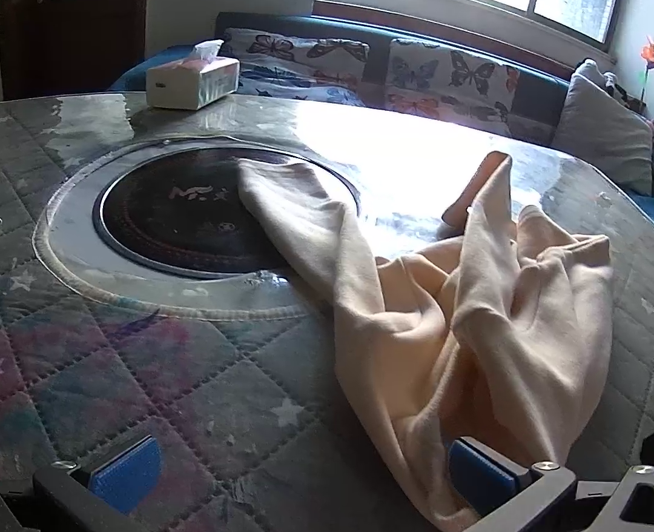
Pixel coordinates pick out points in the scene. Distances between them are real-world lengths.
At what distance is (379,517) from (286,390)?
0.080 m

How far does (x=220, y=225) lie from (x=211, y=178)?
3.37 inches

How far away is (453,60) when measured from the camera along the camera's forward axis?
5.981 ft

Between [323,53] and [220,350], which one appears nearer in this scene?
[220,350]

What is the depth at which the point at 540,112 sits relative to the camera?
1984 mm

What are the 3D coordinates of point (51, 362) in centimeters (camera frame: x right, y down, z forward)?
(-14.7, 4.7, 20.5)

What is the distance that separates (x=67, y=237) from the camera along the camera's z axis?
0.305 metres

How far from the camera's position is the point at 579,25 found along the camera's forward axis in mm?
2473

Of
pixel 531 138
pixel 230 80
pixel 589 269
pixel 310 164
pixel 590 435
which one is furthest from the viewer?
pixel 531 138

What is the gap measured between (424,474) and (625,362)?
0.729 feet

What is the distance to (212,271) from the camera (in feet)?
0.968

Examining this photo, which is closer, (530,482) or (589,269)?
(530,482)

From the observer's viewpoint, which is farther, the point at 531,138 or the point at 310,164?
the point at 531,138

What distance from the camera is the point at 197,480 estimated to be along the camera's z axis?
0.555 feet

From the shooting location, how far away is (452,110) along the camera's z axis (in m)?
1.871

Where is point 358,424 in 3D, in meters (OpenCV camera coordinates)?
(0.016, 0.076, 0.208)

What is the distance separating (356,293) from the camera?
23.3 cm

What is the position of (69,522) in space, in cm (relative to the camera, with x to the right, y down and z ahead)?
(-4.8, 4.7, 6.4)

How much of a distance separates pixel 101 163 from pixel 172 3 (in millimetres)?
1851

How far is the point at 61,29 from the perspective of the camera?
1.911 meters

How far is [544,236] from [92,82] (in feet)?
7.977

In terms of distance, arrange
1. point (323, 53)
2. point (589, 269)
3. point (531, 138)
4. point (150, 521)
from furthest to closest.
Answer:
point (531, 138)
point (323, 53)
point (589, 269)
point (150, 521)

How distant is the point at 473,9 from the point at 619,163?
128.3cm
